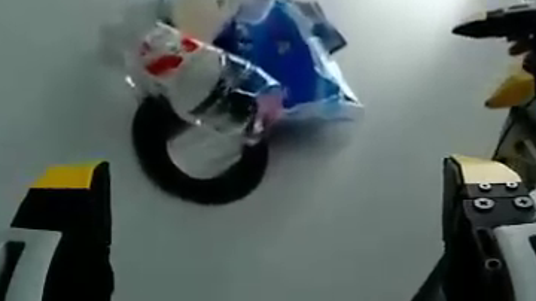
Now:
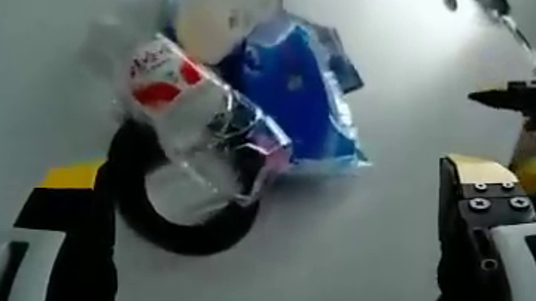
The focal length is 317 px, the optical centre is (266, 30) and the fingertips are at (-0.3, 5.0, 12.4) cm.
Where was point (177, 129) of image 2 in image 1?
[187, 94]
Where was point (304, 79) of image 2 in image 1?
[291, 44]
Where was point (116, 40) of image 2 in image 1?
[123, 35]
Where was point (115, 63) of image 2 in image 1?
[125, 53]
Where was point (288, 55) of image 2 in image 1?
[273, 27]
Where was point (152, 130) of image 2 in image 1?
[166, 99]
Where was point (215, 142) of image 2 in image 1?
[220, 100]
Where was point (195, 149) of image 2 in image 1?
[204, 106]
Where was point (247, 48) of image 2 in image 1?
[237, 26]
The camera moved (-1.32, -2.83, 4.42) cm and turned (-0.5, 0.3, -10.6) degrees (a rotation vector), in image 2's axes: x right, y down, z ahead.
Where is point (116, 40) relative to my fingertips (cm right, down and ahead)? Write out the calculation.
Match in image 1: (123, 35)
Lens distortion: too large to triangulate
Depth by eye ≈ 25.7 cm
Right of the camera ≈ -13.2 cm
Down from the camera ≈ 0.9 cm
From the fingertips = (right, down, depth) − fingertips = (-13.2, 0.9, 25.7) − (-0.3, 5.0, 12.4) = (-12.9, -4.1, 13.3) cm
Between the fingers? no
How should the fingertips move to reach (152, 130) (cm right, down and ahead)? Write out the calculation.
Match in image 1: (166, 99)
Lens distortion: too large to triangulate
Depth by eye ≈ 18.1 cm
Right of the camera ≈ -7.1 cm
Down from the camera ≈ 6.2 cm
From the fingertips = (right, down, depth) − fingertips = (-7.1, 6.2, 18.1) − (-0.3, 5.0, 12.4) = (-6.8, 1.2, 5.7) cm
Between the fingers? no
